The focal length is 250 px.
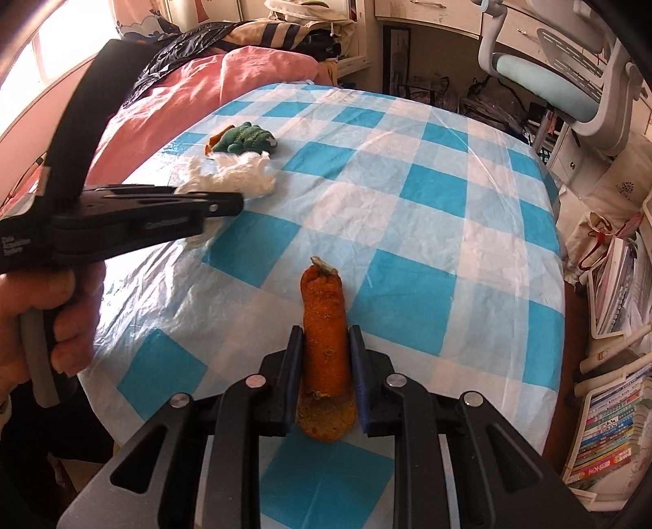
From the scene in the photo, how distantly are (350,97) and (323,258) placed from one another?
29.5 centimetres

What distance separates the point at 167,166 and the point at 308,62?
45.5 cm

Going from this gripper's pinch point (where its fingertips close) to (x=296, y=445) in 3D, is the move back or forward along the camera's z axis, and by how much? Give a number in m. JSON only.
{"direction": "back", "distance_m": 0.032}

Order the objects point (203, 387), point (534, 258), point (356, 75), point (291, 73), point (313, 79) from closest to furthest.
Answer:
point (203, 387)
point (534, 258)
point (291, 73)
point (313, 79)
point (356, 75)

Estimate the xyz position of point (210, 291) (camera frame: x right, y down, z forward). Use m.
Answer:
(-0.073, 0.012, 0.148)

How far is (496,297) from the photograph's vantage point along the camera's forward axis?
12.9 centimetres

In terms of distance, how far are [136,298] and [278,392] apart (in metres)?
0.148

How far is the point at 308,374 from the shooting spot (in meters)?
0.097

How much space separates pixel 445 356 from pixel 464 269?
60mm

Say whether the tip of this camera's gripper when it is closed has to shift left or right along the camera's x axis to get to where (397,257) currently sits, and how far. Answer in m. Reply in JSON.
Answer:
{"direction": "right", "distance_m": 0.043}

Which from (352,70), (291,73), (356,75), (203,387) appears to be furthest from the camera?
(356,75)

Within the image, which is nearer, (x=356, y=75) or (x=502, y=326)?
(x=502, y=326)

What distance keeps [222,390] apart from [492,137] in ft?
1.249

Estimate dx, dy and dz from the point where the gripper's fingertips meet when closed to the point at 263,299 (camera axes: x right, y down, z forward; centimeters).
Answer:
(-3.8, -2.1, 1.4)

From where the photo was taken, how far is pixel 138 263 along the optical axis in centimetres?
16.6

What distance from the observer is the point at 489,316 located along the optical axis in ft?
0.403

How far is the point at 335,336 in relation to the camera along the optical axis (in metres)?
0.108

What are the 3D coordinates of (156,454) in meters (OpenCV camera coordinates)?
(-0.046, 0.049, 0.043)

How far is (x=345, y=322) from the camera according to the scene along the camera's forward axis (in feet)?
0.390

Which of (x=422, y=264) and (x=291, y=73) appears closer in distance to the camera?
(x=422, y=264)

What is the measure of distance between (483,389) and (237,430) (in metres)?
0.117

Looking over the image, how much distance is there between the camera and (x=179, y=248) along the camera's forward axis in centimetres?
17.0

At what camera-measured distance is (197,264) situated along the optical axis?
161 mm

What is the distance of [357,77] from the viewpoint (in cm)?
77.9

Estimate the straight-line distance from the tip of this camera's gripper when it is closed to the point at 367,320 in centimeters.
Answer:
2.4

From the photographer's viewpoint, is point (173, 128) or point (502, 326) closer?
point (502, 326)

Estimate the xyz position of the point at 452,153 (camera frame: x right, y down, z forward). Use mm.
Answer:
(132, -125, 216)
